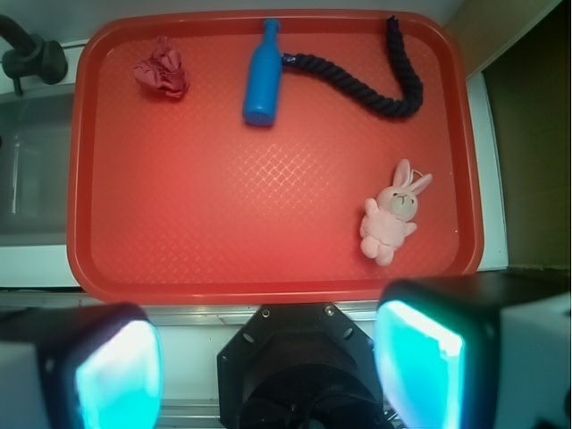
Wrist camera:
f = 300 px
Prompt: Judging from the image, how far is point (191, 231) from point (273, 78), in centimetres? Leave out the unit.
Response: 17.1

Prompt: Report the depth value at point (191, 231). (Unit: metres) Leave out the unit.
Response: 0.291

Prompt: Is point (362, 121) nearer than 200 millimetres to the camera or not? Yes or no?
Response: No.

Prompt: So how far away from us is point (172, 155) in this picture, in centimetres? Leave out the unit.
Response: 29.9

